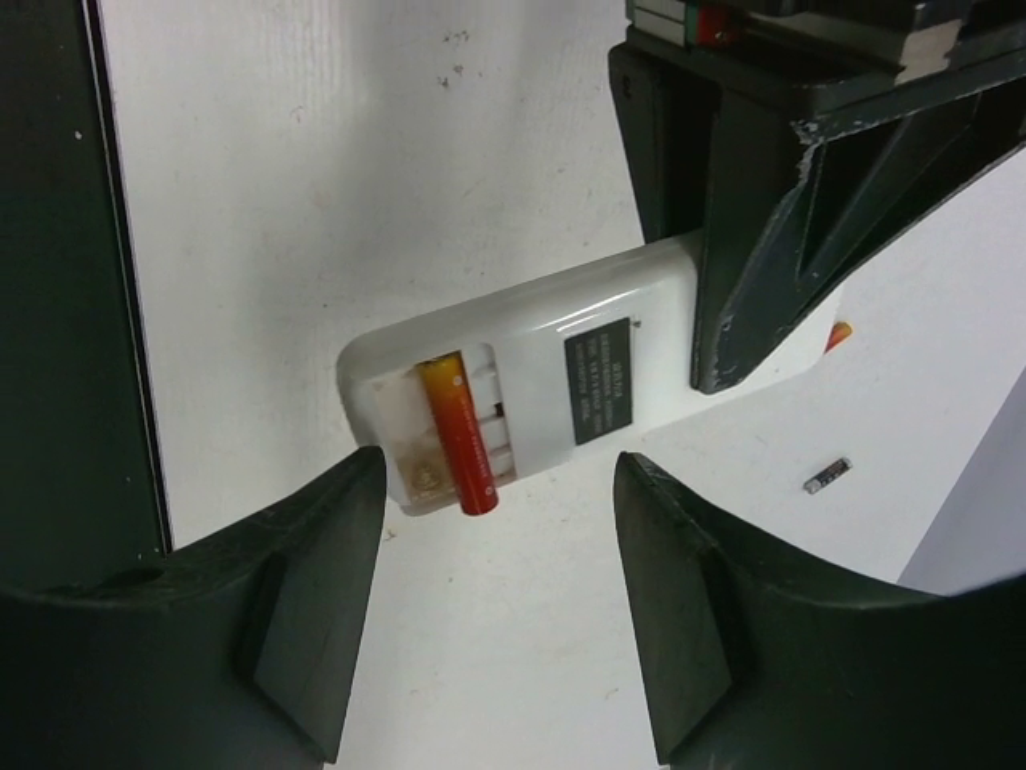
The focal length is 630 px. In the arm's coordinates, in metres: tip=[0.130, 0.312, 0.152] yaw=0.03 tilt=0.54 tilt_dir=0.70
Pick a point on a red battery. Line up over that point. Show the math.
Red battery: pixel (443, 376)
Going straight down, the gripper lands at: (486, 447)
Offset right in the image ≈ -0.010 m
Offset up in the image ≈ 0.023 m
Image right, in the arm's axes = (cos(yaw), sin(yaw)) = (cos(0.03), sin(0.03)) = (1.000, 0.030)
Image up, in the arm's axes = (-sin(yaw), cos(yaw)) = (-0.030, 1.000)
Move = offset right · image right + offset up · image up = -0.010 · (1.000, 0.030) + 0.023 · (-0.030, 1.000) = (-0.011, 0.023) m
Target = tip + move = (0.130, 0.312) + (-0.011, 0.023) = (0.119, 0.335) m
Distance to move = √((-0.011)² + 0.023²) = 0.025 m
Lined up before the move (within 0.02 m)? 0.025 ≥ 0.02, so no
